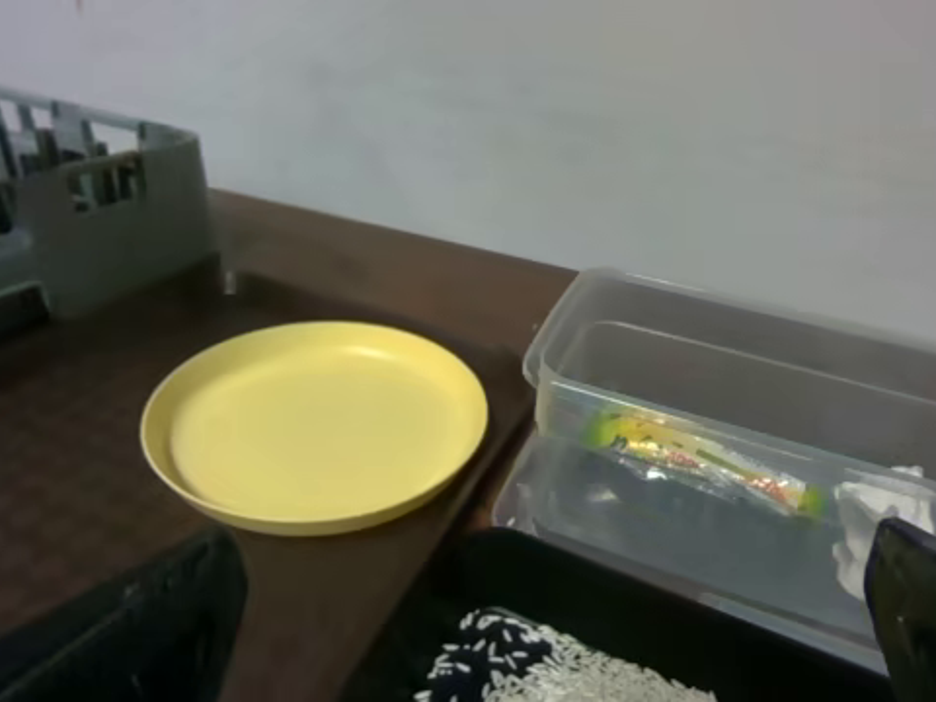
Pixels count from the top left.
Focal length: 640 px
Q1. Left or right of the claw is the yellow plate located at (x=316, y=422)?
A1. Easy: left.

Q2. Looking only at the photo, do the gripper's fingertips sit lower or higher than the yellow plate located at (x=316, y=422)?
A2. The gripper's fingertips are lower in the photo.

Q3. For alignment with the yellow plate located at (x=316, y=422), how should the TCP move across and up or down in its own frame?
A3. The gripper should go 13.5 centimetres left and 12.4 centimetres down.

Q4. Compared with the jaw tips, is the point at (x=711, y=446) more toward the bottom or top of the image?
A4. The point at (x=711, y=446) is closer to the top edge than the jaw tips.

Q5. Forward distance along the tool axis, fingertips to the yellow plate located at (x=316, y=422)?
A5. 25.0 centimetres forward.

